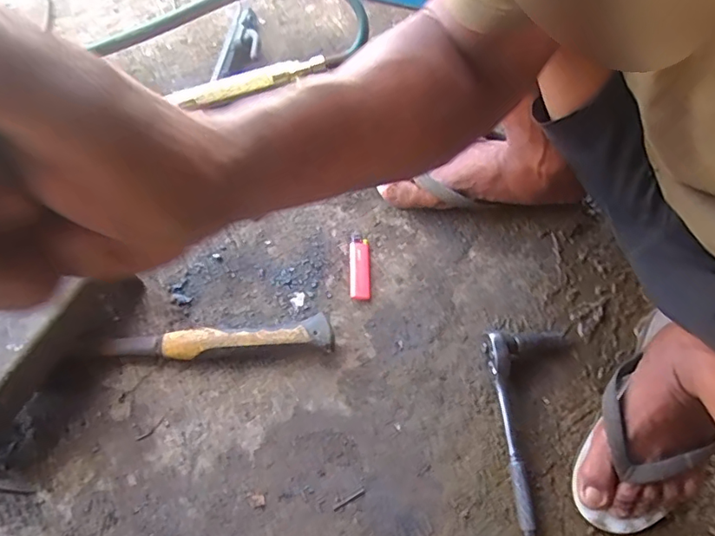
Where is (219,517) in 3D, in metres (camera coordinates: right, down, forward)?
(-0.131, 0.238, 0.507)

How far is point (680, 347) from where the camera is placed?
0.460 metres

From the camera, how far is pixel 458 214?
619mm

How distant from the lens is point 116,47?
26.33 inches

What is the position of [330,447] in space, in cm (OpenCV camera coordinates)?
(-2.7, 17.9, 53.0)

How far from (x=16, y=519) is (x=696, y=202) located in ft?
2.060

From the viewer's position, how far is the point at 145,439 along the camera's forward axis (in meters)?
0.538

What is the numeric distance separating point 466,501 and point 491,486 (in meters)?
0.029

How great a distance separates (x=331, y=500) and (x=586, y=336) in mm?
309

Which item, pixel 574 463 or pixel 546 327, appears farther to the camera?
pixel 546 327

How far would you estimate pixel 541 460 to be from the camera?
0.518 m

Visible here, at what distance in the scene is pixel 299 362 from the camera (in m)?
0.565

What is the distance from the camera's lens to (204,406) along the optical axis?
551mm

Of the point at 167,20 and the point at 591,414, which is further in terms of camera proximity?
the point at 167,20

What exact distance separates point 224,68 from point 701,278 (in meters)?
0.602

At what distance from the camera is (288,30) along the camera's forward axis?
2.498 ft

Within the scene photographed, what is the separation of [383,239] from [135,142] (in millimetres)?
479

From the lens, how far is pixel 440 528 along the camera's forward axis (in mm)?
496

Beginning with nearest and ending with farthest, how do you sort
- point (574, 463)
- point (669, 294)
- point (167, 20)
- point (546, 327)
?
point (669, 294)
point (574, 463)
point (546, 327)
point (167, 20)

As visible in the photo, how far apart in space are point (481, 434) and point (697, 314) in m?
0.226

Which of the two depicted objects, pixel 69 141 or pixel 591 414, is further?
pixel 591 414

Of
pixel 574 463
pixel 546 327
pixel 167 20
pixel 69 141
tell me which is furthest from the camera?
pixel 167 20

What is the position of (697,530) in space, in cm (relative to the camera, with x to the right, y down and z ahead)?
(30.9, 23.8, 48.2)
